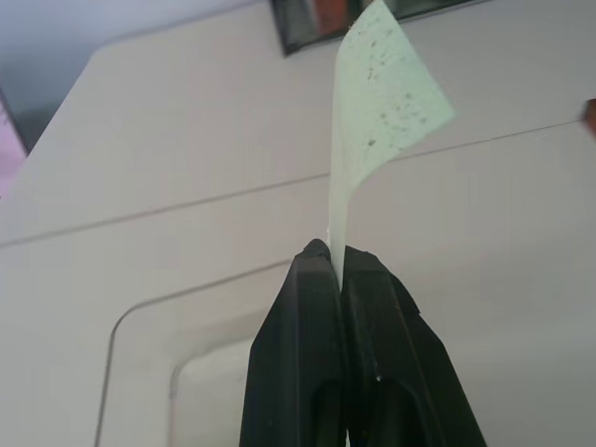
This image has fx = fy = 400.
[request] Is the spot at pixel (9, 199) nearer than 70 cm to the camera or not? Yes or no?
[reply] yes
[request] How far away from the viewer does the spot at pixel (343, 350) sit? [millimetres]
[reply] 63 mm
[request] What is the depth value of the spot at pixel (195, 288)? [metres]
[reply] 0.255 m
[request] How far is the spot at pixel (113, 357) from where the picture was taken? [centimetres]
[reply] 22.9 cm
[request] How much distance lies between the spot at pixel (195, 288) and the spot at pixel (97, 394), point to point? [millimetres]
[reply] 80 mm
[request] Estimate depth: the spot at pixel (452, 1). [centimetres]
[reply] 42.3 cm
